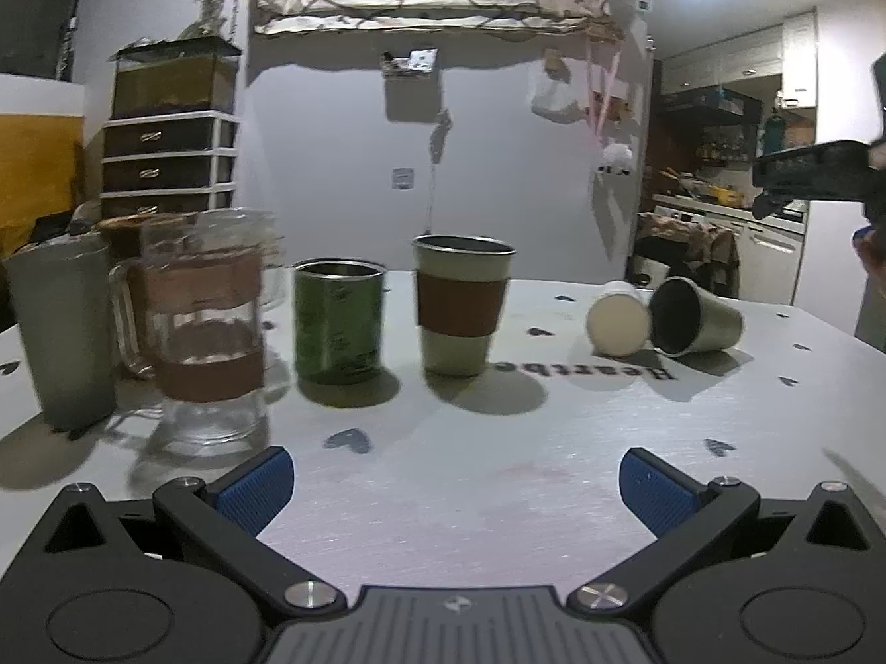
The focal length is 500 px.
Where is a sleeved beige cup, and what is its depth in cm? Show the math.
Location: (617, 317)
Edge pixels: (600, 289), (633, 352)
Size in the image = sqrt((633 - 600)^2 + (352 - 289)^2) = 71 px
Physical size: about 7.0 cm
Distance from the camera = focal length * physical size / size in the image = 500 * 7.0 / 71 = 49.3 cm
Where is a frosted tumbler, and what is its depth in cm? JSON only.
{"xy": [58, 281], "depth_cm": 22.3}
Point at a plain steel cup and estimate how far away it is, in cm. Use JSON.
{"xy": [690, 320], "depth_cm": 49.6}
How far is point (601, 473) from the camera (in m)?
0.284
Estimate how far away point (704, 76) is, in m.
2.592
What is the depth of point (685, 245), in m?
1.463
